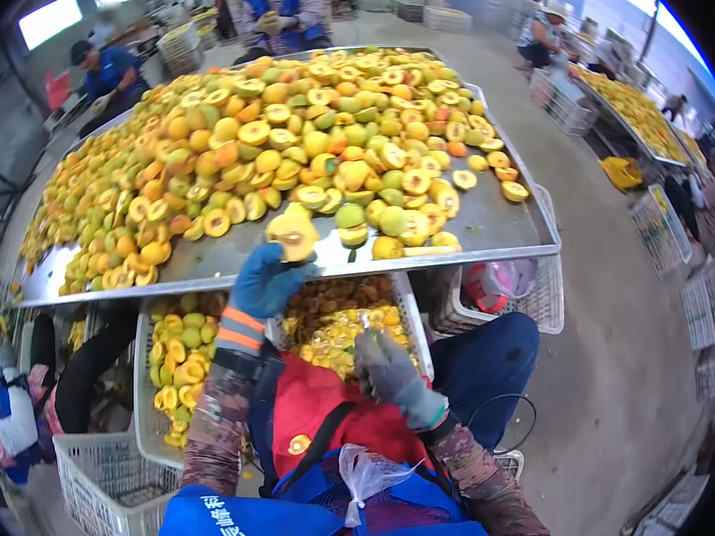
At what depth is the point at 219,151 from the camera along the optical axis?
18.99 inches

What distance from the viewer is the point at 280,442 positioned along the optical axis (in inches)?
15.85

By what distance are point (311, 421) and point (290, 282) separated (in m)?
0.26

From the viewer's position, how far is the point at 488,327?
0.46m

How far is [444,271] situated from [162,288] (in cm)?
67.4

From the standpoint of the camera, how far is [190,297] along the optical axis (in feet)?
2.23

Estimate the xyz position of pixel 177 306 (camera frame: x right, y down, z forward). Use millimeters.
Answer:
(-529, 110, 679)

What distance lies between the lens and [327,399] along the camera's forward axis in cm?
48.7

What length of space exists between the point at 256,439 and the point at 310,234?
15.60 inches

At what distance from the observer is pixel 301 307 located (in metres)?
0.79

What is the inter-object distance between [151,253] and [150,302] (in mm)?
275

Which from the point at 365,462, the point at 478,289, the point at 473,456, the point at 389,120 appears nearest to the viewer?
the point at 365,462

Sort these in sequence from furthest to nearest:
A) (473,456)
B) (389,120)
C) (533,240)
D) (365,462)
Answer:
(389,120) → (533,240) → (473,456) → (365,462)

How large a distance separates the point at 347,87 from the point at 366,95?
0.09 m

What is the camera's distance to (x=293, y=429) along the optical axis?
42.2 centimetres

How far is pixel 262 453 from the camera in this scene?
1.347 feet

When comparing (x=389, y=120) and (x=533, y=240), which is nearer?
(x=533, y=240)

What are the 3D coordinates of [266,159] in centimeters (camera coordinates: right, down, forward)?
(-19.4, -23.7, 54.0)

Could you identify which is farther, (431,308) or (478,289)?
(431,308)

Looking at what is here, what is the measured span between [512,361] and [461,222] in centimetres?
32.8

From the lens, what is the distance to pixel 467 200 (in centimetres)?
62.5

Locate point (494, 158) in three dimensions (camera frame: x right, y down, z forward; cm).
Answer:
(37.4, -29.6, 63.8)
